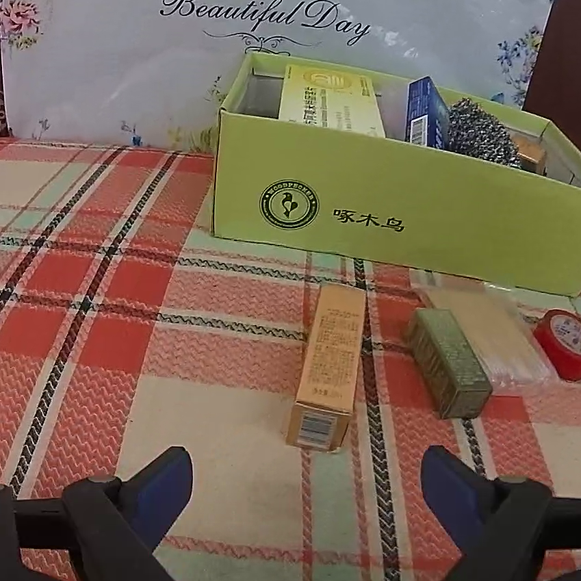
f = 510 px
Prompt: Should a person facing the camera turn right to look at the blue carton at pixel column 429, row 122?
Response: No.

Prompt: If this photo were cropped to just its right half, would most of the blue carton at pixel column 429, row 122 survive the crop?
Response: Yes.

